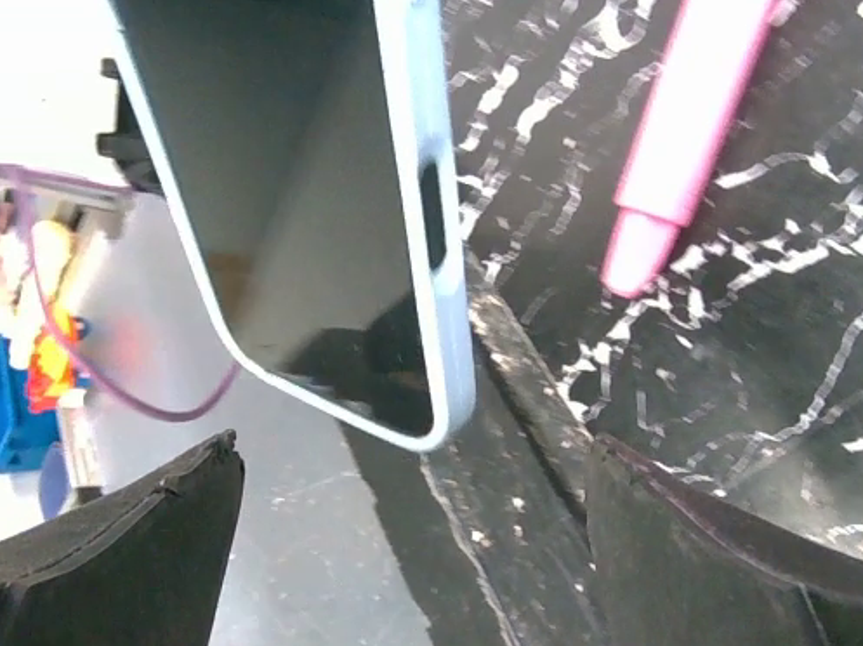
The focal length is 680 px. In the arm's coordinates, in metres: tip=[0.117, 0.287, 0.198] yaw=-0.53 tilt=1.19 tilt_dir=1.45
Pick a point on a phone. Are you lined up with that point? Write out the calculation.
Phone: pixel (287, 80)
Spot straight below the gripper: (410, 448)
Error right in the image: about 0.021 m (as if seen from straight overhead; perspective puts the point's pixel left of the landing spot)
Error up in the image: about 0.057 m
Image right, in the arm's axes = (cos(yaw), sin(yaw)) = (cos(-0.53), sin(-0.53)) = (0.863, -0.506)
Image up, in the arm's axes = (-sin(yaw), cos(yaw)) = (0.506, 0.863)
Move = error right * image right + error up * image up = 0.021 * (0.863, -0.506) + 0.057 * (0.506, 0.863) = (0.047, 0.039) m
New position = tip + move = (0.117, 0.287) + (0.047, 0.039) = (0.164, 0.326) m
Length of the move = sqrt(0.047^2 + 0.039^2) = 0.061 m
Lined up (within 0.02 m)? 0.061 >= 0.02, so no
